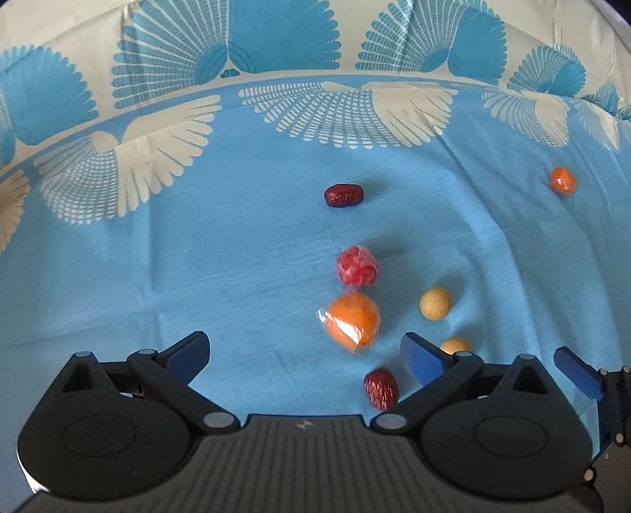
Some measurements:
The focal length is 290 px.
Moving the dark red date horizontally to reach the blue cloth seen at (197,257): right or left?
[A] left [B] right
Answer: A
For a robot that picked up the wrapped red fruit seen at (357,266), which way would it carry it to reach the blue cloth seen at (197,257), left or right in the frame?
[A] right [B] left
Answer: B
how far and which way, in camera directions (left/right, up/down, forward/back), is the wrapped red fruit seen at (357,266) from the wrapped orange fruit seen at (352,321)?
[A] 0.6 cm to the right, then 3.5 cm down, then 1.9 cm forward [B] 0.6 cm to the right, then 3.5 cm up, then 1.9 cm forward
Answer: B
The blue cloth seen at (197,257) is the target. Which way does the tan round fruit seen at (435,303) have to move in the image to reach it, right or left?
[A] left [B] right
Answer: A
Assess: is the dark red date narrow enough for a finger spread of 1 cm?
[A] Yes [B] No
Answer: B
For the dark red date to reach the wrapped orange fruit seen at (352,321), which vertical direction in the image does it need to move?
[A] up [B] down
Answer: B
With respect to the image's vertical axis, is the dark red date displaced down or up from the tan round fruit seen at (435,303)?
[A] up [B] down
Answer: A
